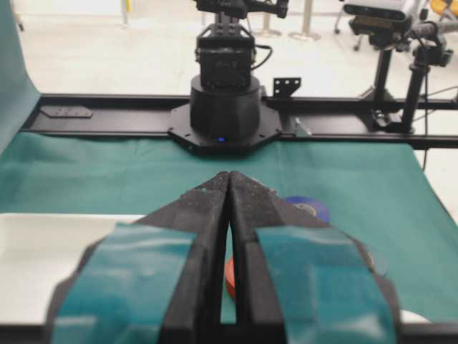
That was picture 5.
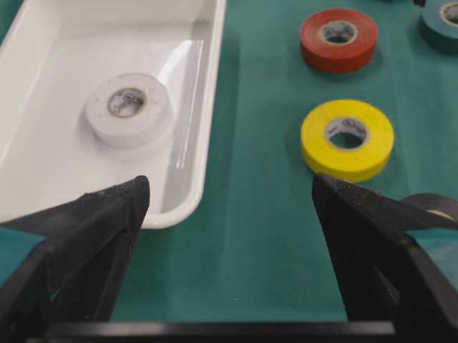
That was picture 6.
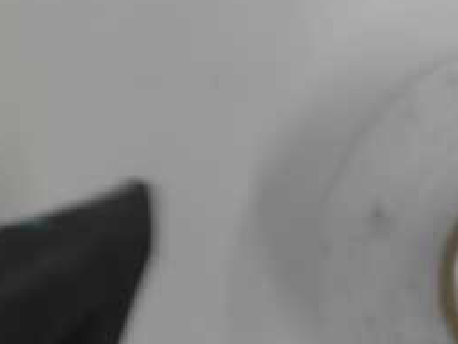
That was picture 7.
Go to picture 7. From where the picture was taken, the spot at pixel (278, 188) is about 205 millimeters away.
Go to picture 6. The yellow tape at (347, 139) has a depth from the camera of 393 millimeters.
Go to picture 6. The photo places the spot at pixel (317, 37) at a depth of 448 millimeters.
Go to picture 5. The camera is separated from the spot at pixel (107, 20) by 4374 millimeters.
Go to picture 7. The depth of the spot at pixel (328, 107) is 202 millimeters.
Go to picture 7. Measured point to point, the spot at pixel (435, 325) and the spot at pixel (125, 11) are 79 millimeters apart.
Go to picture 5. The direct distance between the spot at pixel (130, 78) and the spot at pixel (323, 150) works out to 2456 millimeters.
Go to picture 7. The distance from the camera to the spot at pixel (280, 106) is 203 millimeters.
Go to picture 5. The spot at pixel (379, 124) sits 899 millimeters from the camera.
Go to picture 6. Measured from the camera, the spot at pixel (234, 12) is 511 millimeters away.
